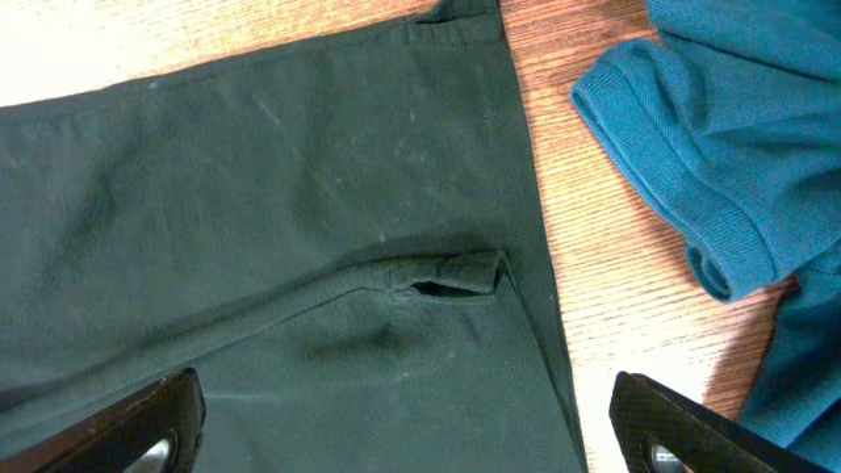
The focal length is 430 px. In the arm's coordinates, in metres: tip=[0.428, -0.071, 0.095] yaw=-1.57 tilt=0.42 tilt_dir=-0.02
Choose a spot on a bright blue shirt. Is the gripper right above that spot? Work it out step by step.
Bright blue shirt: at (710, 132)
Spot straight below the gripper: (415, 307)
Offset right in the image ≈ 0.125 m
Offset up in the image ≈ 0.079 m
Image right, in the arm's axes = (cos(yaw), sin(yaw)) = (cos(-1.57), sin(-1.57)) = (0.001, -1.000)
Image up, in the arm's axes = (-sin(yaw), cos(yaw)) = (1.000, 0.001)
Move = offset right × image right + offset up × image up = 0.125 × (0.001, -1.000) + 0.079 × (1.000, 0.001) = (0.079, -0.125) m
Target = tip + move = (0.428, -0.071) + (0.079, -0.125) = (0.507, -0.196) m
Distance to move = √(0.079² + (-0.125)²) = 0.148 m
Lined up (within 0.02 m)? 0.148 ≥ 0.02, so no
